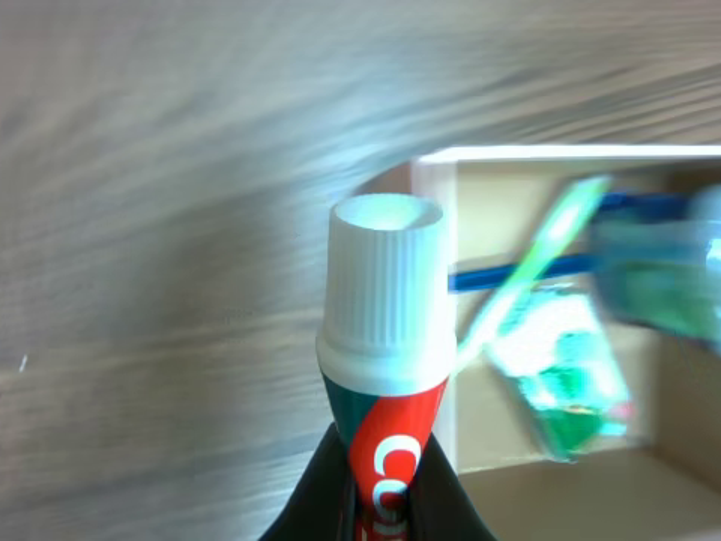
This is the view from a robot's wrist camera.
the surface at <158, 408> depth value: 0.266 m
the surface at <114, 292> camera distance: 0.257 m
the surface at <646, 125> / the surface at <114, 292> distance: 0.330 m
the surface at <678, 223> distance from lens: 0.217 m
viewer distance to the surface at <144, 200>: 0.255 m
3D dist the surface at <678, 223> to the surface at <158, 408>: 0.277 m
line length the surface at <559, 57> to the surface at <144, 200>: 0.250 m
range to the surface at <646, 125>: 0.301 m
